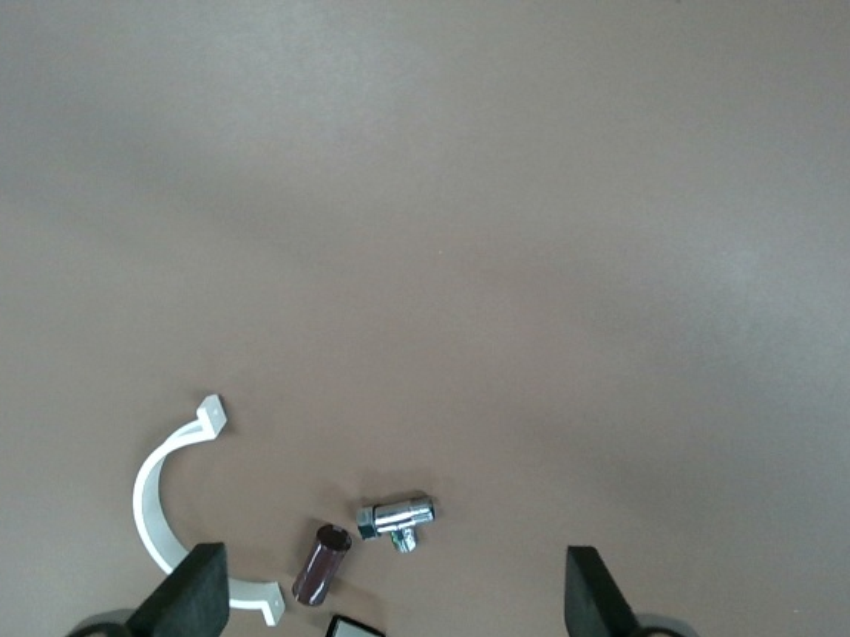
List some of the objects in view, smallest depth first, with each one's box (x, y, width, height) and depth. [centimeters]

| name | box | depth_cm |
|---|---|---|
| silver metal pipe fitting | [356, 497, 79, 56] | 43.7 |
| brown cylinder | [293, 525, 59, 81] | 45.4 |
| white curved plastic handle | [133, 395, 152, 232] | 46.4 |

